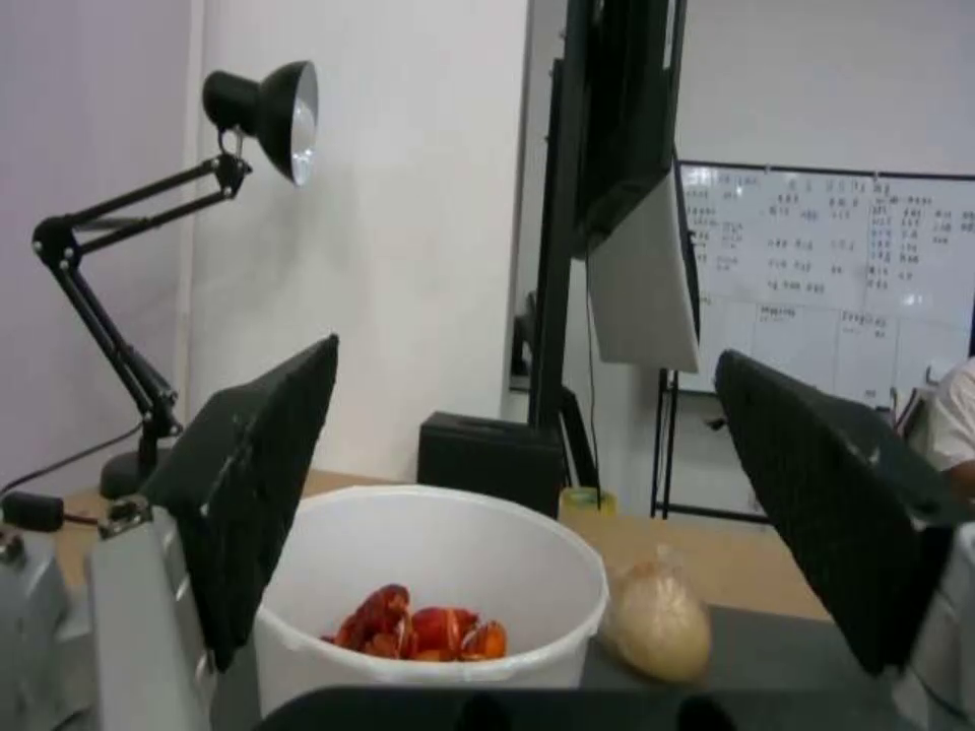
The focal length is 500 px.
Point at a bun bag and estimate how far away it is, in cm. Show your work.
Location: (654, 624)
Edges: (612, 652), (700, 599)
Span in pixels = √((700 − 612)² + (652 − 599)²) = 103 px
Physical span ≈ 8.5 cm
Depth = focal length × physical span / span in pixels = 500 × 8.5 / 103 = 41.3 cm
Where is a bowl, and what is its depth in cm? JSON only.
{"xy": [437, 570], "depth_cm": 41.4}
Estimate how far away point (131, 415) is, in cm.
81.6
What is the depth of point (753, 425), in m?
0.11
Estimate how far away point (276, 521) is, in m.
0.10
